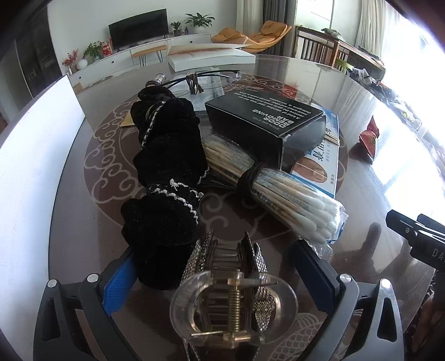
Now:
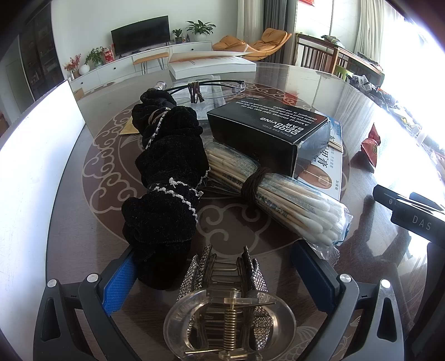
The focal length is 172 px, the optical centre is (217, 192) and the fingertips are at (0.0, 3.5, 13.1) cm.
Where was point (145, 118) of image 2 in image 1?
[142, 114]
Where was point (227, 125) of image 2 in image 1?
[224, 116]
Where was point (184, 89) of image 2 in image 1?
[182, 81]
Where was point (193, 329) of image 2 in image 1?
[196, 314]
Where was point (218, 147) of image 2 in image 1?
[215, 140]
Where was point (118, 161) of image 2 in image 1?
[119, 152]
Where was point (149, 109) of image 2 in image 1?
[147, 105]
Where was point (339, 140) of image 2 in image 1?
[335, 133]
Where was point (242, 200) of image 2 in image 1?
[238, 193]
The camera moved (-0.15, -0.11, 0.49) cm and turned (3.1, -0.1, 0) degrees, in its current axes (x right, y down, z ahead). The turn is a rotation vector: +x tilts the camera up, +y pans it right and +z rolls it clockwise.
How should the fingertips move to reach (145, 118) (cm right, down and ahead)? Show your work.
In image 1: (142, 114)
Lens distortion: too large to triangulate
Depth by eye ~ 15.6 cm
Right of the camera ~ -7.6 cm
Down from the camera ~ -7.8 cm
Offset = (right, down, depth) - fingertips = (-7.6, -7.8, 15.6) - (0.0, 3.5, 13.1) = (-7.6, -11.3, 2.5) cm
Between the fingers? no
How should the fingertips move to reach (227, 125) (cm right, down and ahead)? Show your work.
In image 1: (224, 116)
Lens distortion: small
With the camera's turn undone = (224, 116) rotated by (-3.1, 0.1, 0) degrees = (224, 127)
Parallax in x = 224 - 227 = -3 px, too small to triangulate
Depth by eye ~ 13.7 cm
Right of the camera ~ 0.9 cm
Down from the camera ~ -5.7 cm
Offset = (right, down, depth) - fingertips = (0.9, -5.7, 13.7) - (0.0, 3.5, 13.1) = (0.9, -9.2, 0.6) cm
Between the fingers? no
